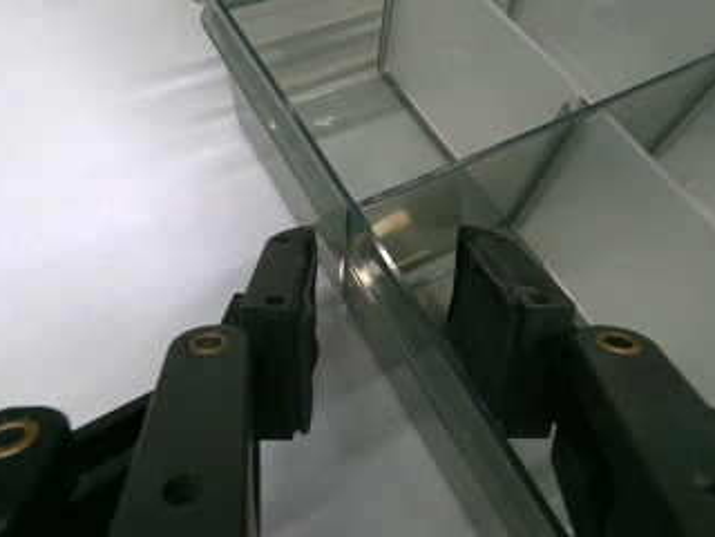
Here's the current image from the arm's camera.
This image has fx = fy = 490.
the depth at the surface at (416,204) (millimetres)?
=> 78 millimetres.
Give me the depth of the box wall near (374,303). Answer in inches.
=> I'd say 2.8 inches.
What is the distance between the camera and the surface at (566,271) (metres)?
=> It's roughly 0.110 metres from the lens.
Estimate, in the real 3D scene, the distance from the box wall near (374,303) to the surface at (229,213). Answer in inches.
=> They're about 2.5 inches apart.
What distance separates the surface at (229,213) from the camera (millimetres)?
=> Around 122 millimetres.
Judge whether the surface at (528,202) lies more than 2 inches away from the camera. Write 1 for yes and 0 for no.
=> 1
